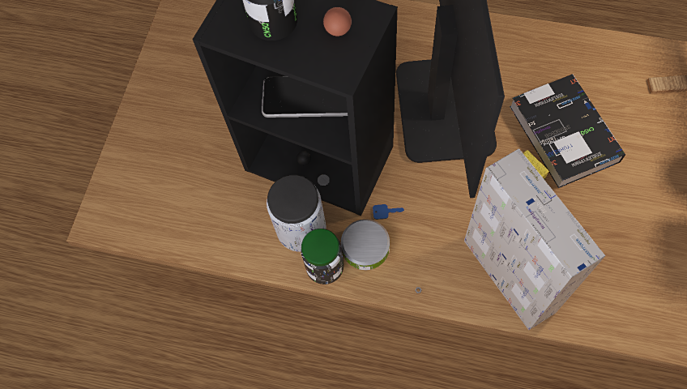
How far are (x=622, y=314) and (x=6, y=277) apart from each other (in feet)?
5.353

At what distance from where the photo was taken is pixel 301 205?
46.21 inches

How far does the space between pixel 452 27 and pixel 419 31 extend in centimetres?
34.5

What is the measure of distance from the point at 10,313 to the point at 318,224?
47.13 inches

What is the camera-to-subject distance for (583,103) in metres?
1.352

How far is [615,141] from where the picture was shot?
51.86 inches

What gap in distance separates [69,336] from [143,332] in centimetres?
20.3

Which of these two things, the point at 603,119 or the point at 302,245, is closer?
the point at 302,245

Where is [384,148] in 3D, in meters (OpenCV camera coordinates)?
(0.072, -0.081, 1.291)

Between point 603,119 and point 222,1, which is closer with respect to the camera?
point 222,1

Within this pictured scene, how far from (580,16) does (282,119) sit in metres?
1.483

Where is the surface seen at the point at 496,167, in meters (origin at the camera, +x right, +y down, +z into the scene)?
(0.212, -0.038, 1.014)

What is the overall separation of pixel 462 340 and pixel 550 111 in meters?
0.781

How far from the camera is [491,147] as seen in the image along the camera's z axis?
4.426 feet

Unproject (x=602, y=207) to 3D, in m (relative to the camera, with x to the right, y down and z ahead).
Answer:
(0.462, 0.022, 1.303)

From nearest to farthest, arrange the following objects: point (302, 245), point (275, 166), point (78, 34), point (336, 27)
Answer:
point (336, 27), point (302, 245), point (275, 166), point (78, 34)

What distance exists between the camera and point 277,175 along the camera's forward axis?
1348 millimetres

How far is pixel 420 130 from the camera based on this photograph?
1.370m

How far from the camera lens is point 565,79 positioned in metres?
1.374

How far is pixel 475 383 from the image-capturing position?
186.5cm

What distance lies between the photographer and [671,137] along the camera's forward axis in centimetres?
135.1

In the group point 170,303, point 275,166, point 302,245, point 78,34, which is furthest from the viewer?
point 78,34

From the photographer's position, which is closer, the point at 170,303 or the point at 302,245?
the point at 302,245
